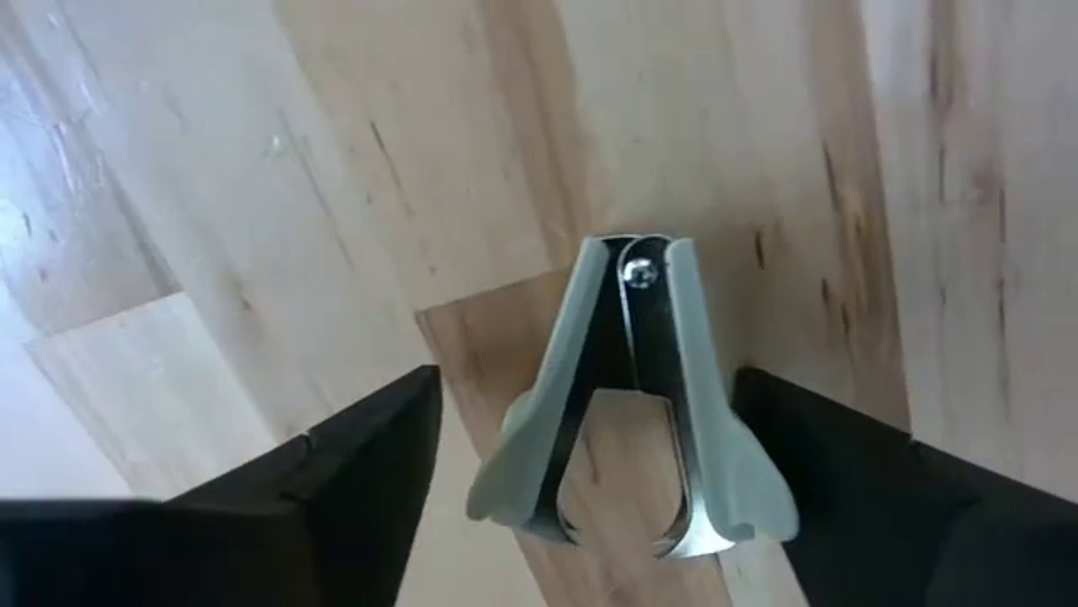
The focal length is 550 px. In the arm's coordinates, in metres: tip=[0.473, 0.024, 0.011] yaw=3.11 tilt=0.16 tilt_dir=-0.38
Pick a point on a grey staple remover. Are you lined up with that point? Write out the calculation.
Grey staple remover: pixel (654, 346)
Spot straight below the gripper: (593, 403)
Offset right in the image ~ 0.010 m
Offset up in the image ~ 0.020 m
Image right, in the arm's axes = (cos(yaw), sin(yaw)) = (cos(3.11), sin(3.11)) = (-1.000, 0.032)
Image up, in the arm's axes = (-sin(yaw), cos(yaw)) = (-0.032, -1.000)
Move = offset right * image right + offset up * image up = 0.010 * (-1.000, 0.032) + 0.020 * (-0.032, -1.000) = (-0.011, -0.020) m
Goal = tip + move = (0.473, 0.024) + (-0.011, -0.020) = (0.462, 0.004) m
Length of the move = sqrt((-0.011)**2 + (-0.020)**2) = 0.023 m
Lined up (within 0.02 m)? 0.023 >= 0.02, so no
